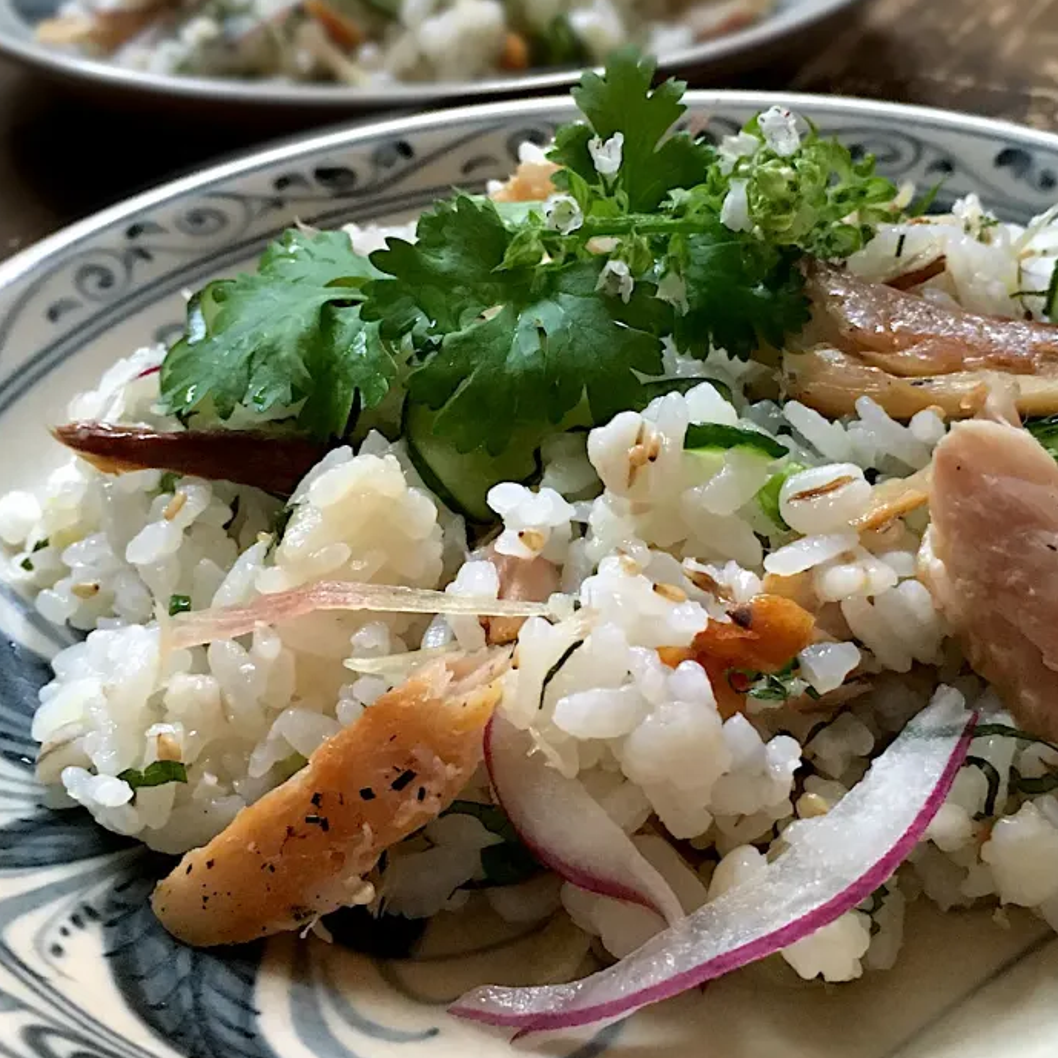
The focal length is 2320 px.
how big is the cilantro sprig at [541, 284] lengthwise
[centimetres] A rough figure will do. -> 9
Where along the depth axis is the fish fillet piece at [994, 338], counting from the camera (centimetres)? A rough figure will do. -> 28
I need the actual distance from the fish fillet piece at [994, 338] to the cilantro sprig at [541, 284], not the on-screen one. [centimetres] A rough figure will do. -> 6
